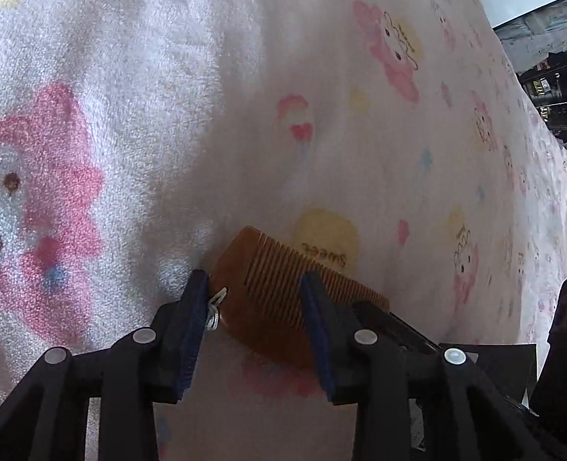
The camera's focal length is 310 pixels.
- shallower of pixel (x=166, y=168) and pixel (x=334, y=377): Pixel (x=334, y=377)
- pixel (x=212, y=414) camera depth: 0.119 meters
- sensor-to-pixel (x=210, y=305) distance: 0.114 meters
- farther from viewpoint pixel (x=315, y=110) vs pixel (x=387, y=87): Pixel (x=387, y=87)
